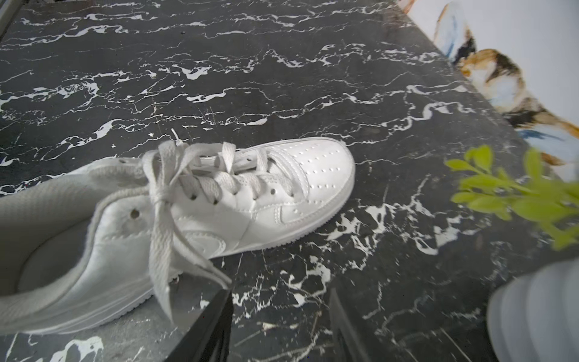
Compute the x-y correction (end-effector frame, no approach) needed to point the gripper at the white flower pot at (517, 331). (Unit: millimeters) Right by 171 millimeters; down by 67 millimeters
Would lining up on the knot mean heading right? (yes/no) No
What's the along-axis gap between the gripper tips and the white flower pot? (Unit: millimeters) 26 millimeters
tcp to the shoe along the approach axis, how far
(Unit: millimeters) 13 millimeters
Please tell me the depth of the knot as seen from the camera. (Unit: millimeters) 102 millimeters
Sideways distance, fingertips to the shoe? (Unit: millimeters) Left by 84 millimeters
